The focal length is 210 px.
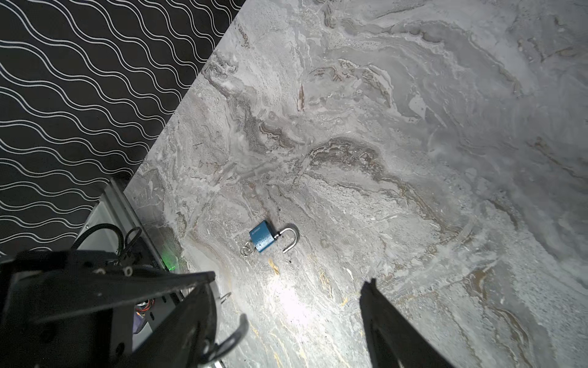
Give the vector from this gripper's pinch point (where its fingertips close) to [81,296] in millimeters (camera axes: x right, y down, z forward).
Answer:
(-101, 5, 9)

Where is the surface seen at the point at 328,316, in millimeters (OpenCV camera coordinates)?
(62, 181, 288)

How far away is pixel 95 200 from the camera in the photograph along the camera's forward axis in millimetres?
555

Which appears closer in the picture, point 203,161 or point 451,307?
point 451,307

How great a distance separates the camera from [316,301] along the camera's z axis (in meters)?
0.298

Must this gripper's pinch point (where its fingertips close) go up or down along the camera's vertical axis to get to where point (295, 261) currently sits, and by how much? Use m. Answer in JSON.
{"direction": "down", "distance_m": 0.071}

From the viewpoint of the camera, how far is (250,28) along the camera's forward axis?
0.473m

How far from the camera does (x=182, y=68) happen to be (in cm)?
54.4

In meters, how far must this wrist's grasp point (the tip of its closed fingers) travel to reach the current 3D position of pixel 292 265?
0.241

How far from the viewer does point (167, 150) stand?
49.5cm

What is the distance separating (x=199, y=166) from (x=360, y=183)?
0.326 meters

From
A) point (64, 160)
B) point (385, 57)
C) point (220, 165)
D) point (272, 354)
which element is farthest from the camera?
point (64, 160)

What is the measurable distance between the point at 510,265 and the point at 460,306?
0.068 meters

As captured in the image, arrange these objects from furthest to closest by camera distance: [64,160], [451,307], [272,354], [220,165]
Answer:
[64,160]
[220,165]
[272,354]
[451,307]

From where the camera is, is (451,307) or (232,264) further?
(232,264)

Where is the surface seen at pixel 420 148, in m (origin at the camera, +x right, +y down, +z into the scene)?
(0.192, -0.040, 0.287)

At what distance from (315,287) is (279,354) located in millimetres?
106

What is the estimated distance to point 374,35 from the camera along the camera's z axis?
1.148 feet

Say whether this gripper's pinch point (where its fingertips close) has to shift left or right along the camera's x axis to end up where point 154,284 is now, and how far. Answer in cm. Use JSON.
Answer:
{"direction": "left", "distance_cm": 7.0}

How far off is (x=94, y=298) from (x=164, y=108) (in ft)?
1.853

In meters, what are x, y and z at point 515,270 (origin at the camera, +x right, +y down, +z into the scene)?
(0.255, 0.094, 0.226)

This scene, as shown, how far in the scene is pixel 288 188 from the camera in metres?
0.353

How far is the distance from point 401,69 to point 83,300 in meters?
0.418

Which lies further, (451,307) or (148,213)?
(148,213)

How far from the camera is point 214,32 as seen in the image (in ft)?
1.813

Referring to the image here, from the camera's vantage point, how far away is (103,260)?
148 mm

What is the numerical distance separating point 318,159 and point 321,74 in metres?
0.151
